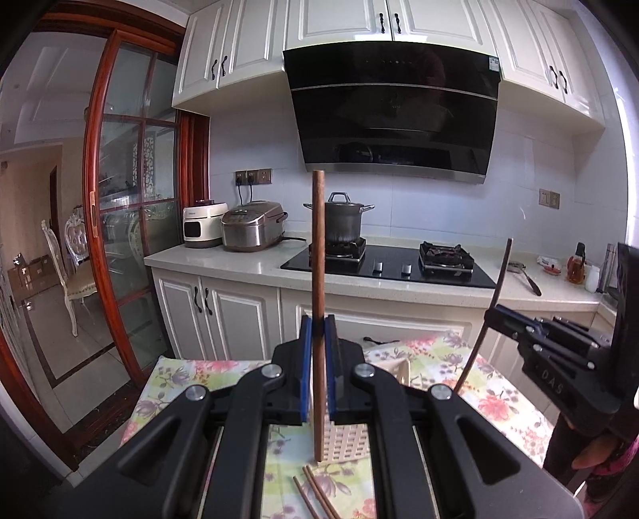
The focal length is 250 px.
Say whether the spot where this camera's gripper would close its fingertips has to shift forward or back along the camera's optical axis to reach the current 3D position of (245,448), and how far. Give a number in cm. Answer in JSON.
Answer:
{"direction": "back", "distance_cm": 9.0}

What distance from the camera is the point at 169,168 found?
1289 mm

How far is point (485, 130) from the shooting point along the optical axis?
2.521 feet

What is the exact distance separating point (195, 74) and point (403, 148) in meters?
1.163

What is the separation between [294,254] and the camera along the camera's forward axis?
106.1cm

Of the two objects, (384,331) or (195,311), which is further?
(195,311)

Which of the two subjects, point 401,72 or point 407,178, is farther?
point 407,178

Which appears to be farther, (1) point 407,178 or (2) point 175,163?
(2) point 175,163

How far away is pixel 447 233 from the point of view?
45.83 inches

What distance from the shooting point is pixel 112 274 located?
0.973 metres

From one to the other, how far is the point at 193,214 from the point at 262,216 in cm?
39.8

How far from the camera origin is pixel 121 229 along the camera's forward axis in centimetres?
101.6

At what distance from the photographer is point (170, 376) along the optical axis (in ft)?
1.447

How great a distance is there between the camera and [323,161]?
1.136 meters

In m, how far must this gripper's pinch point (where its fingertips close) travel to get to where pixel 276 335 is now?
0.858

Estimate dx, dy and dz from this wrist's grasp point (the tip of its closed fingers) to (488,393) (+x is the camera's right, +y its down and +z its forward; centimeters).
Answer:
(36.7, 24.9, 25.2)

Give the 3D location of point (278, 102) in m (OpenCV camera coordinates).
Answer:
(-0.234, -0.929, 1.202)

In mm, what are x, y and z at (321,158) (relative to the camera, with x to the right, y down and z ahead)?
(14, -506, 1125)

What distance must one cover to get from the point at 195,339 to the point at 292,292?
66.7 cm

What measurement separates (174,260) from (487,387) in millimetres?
1247

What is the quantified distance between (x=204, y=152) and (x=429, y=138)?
1.354 metres

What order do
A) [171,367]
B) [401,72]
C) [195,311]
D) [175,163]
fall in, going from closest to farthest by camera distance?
[171,367], [401,72], [195,311], [175,163]

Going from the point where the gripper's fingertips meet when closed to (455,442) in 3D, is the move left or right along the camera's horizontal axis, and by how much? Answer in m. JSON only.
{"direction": "right", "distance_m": 0.032}

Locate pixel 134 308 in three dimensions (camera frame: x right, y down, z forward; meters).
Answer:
(-1.085, 0.269, 1.143)

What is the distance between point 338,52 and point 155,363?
1.991 meters

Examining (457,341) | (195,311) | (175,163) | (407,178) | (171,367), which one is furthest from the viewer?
(175,163)

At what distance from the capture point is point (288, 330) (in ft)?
2.978
